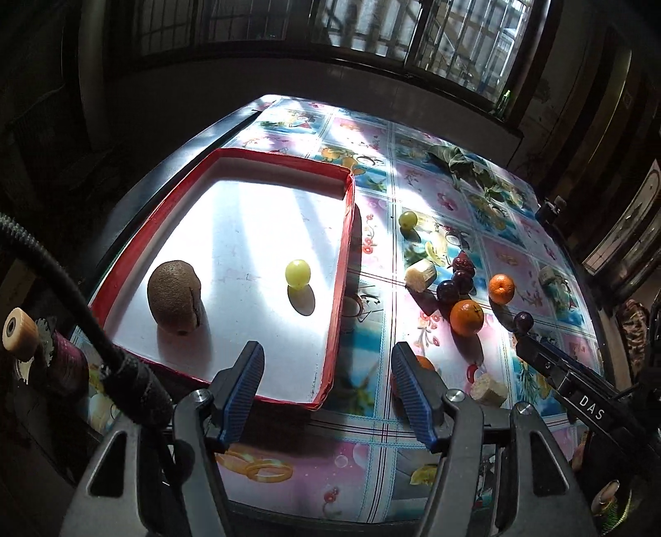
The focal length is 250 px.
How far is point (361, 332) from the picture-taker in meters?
0.214

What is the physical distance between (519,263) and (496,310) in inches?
5.72

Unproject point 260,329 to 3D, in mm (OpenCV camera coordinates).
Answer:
(-54, 40, 196)

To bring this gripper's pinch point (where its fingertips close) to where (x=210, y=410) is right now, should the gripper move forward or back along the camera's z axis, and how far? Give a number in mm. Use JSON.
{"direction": "back", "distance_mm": 60}

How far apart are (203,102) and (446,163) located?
1.361 m

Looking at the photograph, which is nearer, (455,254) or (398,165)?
(455,254)

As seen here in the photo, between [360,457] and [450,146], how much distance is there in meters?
0.657

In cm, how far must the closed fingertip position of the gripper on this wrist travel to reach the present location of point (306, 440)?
8.2

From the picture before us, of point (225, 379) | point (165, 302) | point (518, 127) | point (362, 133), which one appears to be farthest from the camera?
point (518, 127)

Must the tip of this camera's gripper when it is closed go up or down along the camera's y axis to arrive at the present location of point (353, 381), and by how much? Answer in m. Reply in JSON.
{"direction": "down", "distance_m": 0.045}

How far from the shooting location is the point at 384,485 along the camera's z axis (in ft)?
0.445

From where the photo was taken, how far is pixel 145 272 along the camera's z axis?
0.668 feet

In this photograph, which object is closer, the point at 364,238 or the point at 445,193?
the point at 364,238

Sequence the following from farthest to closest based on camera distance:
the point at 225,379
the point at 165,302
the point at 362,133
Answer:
the point at 362,133 → the point at 165,302 → the point at 225,379

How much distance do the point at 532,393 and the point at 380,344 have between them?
0.664 ft

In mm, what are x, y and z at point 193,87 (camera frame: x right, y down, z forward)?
(-759, -1086, 981)

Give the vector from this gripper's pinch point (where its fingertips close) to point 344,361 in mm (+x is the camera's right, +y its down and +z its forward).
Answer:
(13, 31, 66)

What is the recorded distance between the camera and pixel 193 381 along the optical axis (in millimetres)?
139

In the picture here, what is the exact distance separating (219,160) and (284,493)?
1.273ft

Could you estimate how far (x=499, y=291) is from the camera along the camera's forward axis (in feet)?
0.819

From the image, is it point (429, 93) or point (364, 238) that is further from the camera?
point (429, 93)

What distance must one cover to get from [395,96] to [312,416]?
1.392m

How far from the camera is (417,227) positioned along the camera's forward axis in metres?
0.318

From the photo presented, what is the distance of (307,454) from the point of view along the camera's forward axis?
146 mm

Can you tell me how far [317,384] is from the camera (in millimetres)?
179

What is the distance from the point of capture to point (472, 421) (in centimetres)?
6.0

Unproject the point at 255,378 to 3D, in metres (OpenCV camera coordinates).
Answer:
(-0.031, 0.043, 0.102)
